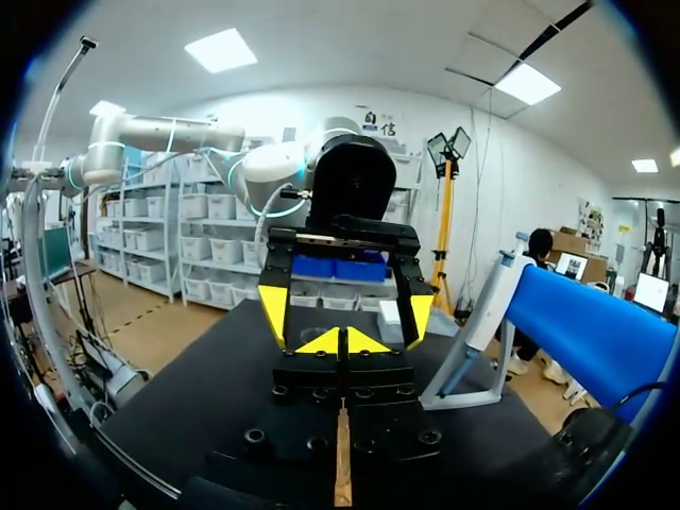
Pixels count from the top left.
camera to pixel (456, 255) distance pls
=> approx. 2.325 meters
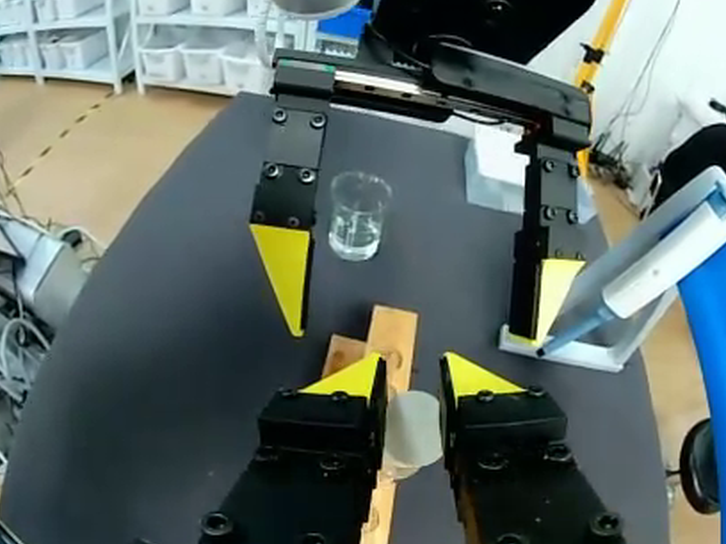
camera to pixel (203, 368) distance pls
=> approx. 0.335 meters
